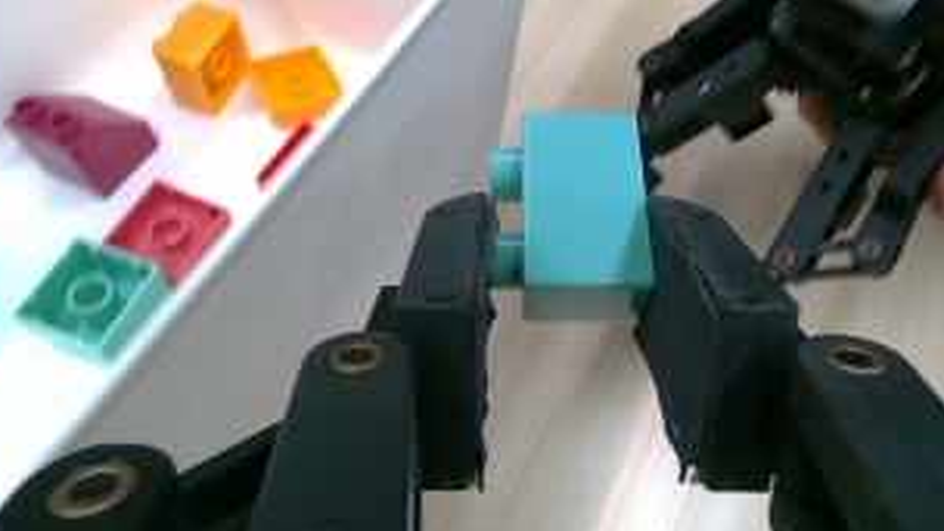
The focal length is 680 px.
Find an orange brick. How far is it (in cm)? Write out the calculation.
Position in the image: (200, 54)
Edge pixels: (173, 92), (237, 20)
Size in the image = sqrt((237 - 173)**2 + (92 - 20)**2) = 96 px
Real size ~ 3.9 cm
Distance from the camera = focal length * real size / size in the image = 680 * 3.9 / 96 = 27.6 cm
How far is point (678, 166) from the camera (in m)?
0.300
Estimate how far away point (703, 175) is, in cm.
29.9
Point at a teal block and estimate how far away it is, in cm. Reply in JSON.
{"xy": [104, 290], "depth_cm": 22.3}
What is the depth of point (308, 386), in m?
0.065
